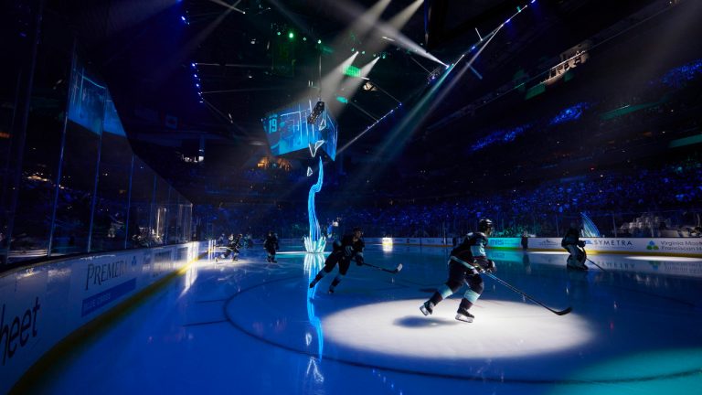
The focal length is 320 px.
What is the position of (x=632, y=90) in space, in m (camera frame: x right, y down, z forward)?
(20.86, -7.94, 23.33)

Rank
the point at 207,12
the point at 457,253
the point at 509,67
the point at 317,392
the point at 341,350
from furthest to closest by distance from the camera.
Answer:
the point at 509,67, the point at 207,12, the point at 457,253, the point at 341,350, the point at 317,392

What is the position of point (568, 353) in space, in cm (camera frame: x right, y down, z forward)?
(230, 165, 334)

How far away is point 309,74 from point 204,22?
168 inches

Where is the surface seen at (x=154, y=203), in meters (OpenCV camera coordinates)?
(-5.56, 0.17, 8.95)

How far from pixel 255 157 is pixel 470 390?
39.4 meters

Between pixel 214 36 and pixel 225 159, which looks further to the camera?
pixel 225 159

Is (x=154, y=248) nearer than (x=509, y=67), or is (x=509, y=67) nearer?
(x=154, y=248)

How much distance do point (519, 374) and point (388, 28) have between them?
36.1 feet

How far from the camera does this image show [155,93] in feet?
62.9

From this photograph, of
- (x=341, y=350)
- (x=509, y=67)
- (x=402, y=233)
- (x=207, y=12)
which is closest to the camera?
(x=341, y=350)

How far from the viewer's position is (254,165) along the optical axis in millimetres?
39531

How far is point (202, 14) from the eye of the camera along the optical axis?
10328 millimetres

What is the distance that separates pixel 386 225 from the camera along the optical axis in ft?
107

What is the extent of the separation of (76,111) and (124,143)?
196 cm

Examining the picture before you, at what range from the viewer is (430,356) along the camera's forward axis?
3.26 meters

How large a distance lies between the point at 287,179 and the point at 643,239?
33265 mm

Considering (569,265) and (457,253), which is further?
(569,265)

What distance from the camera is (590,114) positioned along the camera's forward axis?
26031 millimetres

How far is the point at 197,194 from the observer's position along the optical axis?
34.1m

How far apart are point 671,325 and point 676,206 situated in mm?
20592

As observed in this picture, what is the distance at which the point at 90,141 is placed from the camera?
186 inches

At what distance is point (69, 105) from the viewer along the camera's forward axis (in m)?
3.99
